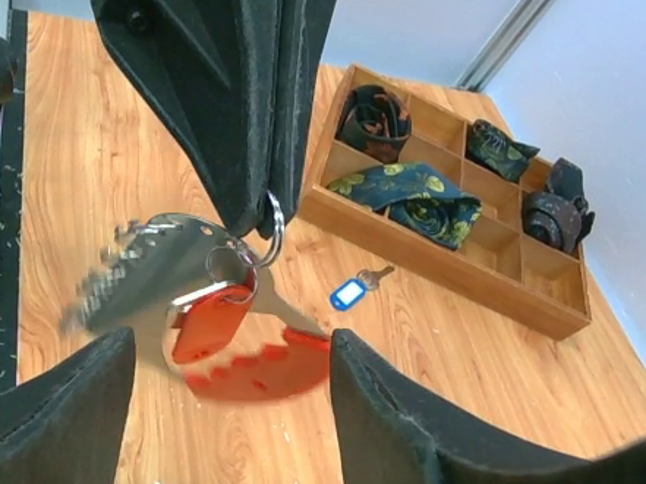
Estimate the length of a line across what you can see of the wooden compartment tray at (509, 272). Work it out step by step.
Actual span ≈ 35.3 cm
Edge pixels: (321, 137), (584, 266)
Span in pixels = sqrt((584 - 321)^2 + (266 - 137)^2) = 293 px
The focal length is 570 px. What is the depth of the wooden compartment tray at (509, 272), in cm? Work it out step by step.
Depth = focal length * actual span / span in pixels = 570 * 35.3 / 293 = 68.7 cm
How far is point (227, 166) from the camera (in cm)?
14.8
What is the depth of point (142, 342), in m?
0.159
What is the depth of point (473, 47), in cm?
91.7
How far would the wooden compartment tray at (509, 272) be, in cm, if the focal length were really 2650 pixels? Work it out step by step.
Depth = focal length * actual span / span in pixels = 2650 * 35.3 / 293 = 319.3 cm
